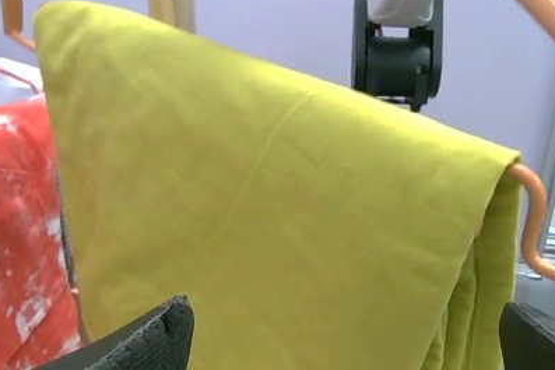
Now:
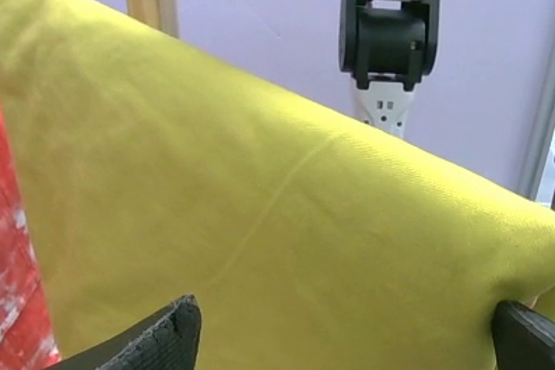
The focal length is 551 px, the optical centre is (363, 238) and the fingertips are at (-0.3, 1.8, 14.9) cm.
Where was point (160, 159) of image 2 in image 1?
[174, 129]
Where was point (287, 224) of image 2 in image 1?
[275, 171]
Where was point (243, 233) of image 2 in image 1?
[240, 186]
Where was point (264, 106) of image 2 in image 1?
[259, 76]
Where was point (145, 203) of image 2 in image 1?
[162, 171]
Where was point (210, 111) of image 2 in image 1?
[215, 83]
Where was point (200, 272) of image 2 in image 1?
[205, 230]
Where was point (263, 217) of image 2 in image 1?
[256, 168]
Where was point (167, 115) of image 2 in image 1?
[180, 90]
